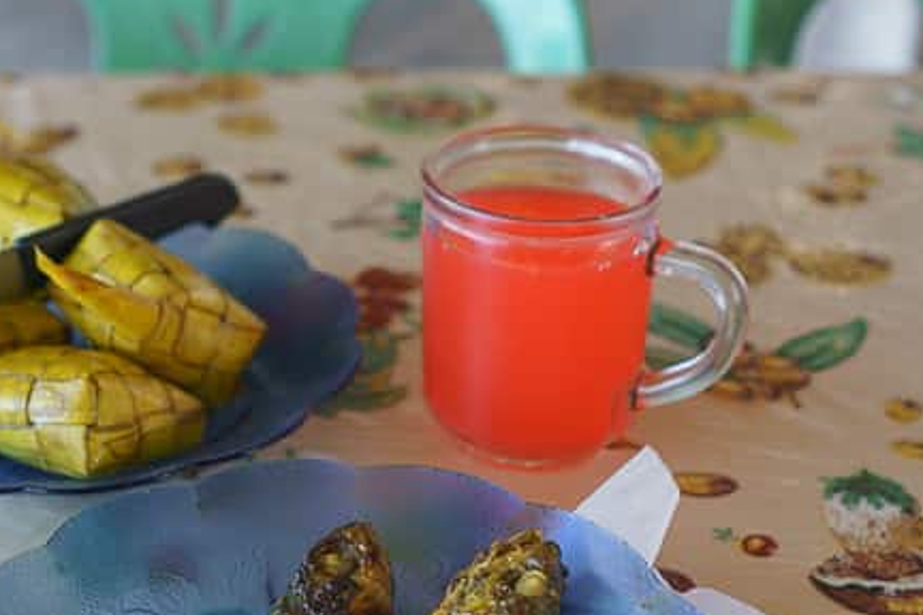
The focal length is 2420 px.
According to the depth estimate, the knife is 0.855m from the camera.
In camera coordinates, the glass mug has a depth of 0.826m.
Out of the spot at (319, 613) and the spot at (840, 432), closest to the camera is the spot at (319, 613).
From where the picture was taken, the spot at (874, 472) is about 0.837m away.
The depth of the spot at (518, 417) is 0.836m.
